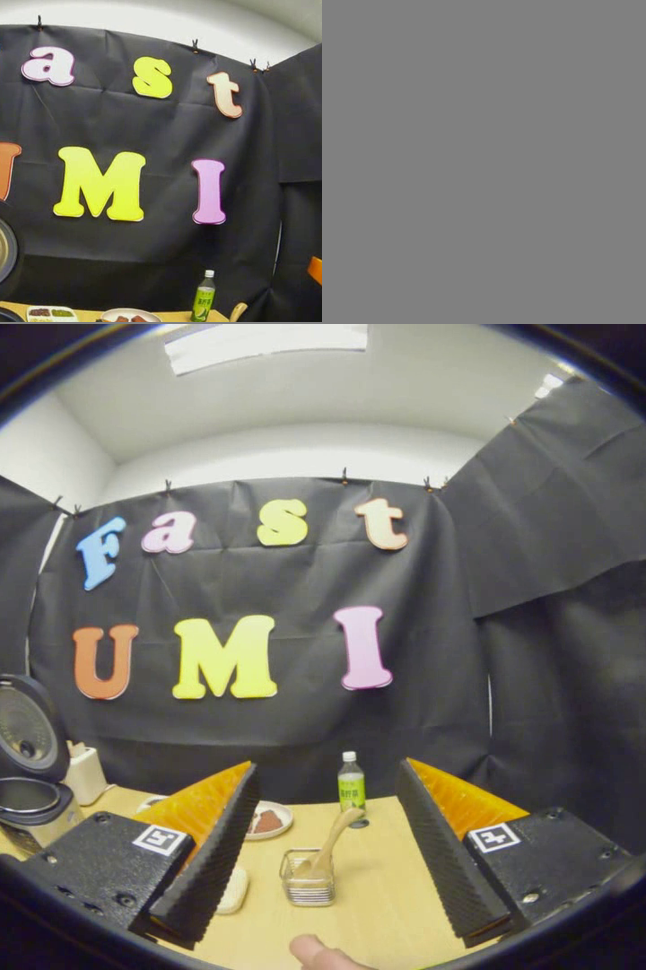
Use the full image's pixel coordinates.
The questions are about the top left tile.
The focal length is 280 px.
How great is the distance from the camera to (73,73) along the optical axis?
108.4cm

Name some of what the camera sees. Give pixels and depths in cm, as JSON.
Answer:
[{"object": "small white dish", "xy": [52, 316], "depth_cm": 63.6}, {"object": "green bottle", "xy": [203, 297], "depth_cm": 77.1}, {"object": "wooden spoon", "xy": [232, 320], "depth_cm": 54.7}]

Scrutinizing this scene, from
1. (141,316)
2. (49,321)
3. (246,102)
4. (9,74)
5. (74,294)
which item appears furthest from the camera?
(246,102)

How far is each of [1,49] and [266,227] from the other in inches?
59.99

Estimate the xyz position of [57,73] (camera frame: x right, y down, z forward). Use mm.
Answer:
(-398, -436, 1052)

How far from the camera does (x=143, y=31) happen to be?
1.319m

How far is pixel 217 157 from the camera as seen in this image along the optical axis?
1.214m

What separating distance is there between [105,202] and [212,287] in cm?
52.9

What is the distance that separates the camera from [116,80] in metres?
1.156

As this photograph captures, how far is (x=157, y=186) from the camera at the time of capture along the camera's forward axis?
3.581 ft

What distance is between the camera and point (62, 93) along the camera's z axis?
1.042m

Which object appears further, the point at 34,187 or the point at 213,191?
the point at 213,191

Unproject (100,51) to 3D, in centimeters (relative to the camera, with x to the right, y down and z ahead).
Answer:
(-22.5, -58.6, 116.0)

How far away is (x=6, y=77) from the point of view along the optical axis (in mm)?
966

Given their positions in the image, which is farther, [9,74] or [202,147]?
[202,147]

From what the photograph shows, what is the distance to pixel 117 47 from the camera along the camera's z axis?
119.9cm

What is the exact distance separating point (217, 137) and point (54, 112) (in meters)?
0.726

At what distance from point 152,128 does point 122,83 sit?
25.9 centimetres
